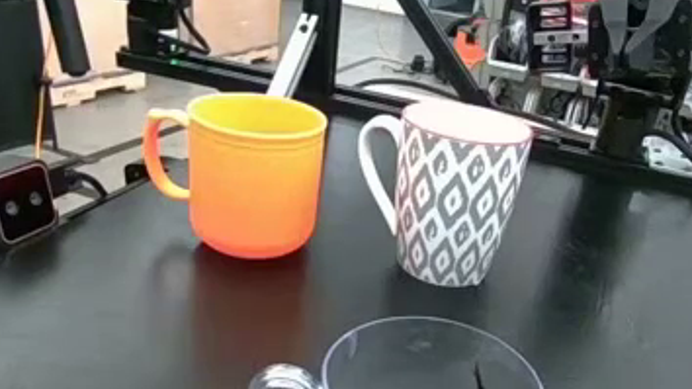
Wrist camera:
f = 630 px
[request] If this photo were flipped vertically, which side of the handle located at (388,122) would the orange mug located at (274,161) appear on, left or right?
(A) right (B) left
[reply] B
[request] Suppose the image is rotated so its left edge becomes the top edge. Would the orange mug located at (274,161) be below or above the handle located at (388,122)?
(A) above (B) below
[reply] A
